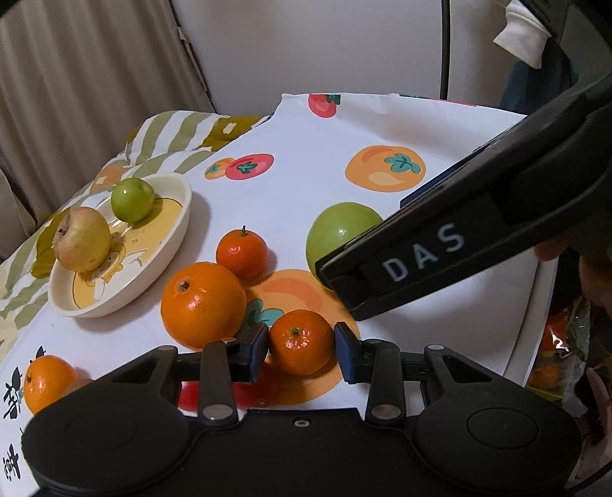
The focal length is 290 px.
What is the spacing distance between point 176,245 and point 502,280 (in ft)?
0.853

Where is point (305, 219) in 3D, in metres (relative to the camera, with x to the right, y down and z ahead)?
(0.003, -0.040, 0.246)

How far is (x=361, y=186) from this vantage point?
0.852 feet

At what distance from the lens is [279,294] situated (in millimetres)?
201

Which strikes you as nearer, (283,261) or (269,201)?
(283,261)

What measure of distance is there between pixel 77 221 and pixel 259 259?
205 millimetres

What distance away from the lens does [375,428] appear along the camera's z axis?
56 mm

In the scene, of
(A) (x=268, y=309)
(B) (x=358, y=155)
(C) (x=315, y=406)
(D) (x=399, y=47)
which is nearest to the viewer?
(C) (x=315, y=406)

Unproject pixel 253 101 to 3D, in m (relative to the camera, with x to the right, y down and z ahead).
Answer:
(-0.211, -0.720, 1.091)

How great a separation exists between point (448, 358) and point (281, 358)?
0.266 ft

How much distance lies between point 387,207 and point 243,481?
0.756ft

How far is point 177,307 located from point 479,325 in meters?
0.188

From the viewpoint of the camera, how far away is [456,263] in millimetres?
62

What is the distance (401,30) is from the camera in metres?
0.521

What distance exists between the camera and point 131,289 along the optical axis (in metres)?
0.198

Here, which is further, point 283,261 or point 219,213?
point 219,213

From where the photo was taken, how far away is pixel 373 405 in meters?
0.065

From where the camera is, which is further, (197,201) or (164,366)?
(197,201)

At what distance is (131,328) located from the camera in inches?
8.15

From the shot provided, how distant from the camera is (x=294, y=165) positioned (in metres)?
0.307

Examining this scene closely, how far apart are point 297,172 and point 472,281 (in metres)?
0.208

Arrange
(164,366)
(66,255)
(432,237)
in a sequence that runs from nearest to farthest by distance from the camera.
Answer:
(432,237) < (164,366) < (66,255)

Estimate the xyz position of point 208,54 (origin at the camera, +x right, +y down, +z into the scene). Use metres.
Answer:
(-0.433, -0.977, 0.998)
